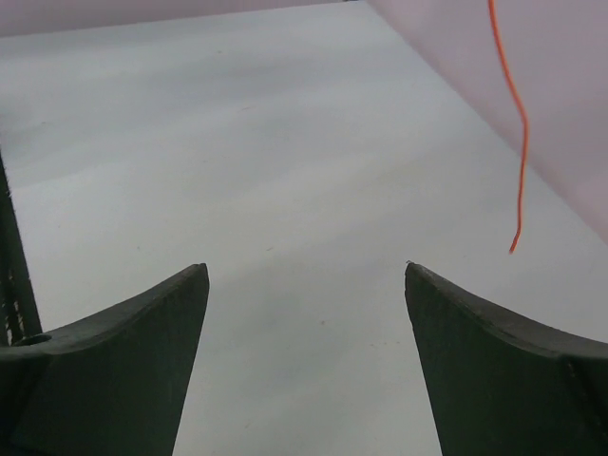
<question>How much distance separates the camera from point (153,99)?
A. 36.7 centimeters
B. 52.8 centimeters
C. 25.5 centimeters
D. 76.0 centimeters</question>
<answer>B</answer>
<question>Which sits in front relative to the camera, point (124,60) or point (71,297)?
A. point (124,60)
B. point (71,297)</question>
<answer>B</answer>
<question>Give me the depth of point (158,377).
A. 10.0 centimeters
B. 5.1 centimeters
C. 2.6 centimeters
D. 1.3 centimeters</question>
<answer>A</answer>
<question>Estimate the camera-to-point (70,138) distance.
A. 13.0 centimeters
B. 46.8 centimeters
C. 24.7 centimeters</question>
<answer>B</answer>
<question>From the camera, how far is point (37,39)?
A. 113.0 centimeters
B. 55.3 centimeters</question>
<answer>B</answer>
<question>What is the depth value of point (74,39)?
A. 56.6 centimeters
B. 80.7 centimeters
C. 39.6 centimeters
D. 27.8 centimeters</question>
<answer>A</answer>
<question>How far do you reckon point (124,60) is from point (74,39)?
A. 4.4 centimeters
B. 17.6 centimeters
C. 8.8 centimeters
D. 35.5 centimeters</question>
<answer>C</answer>
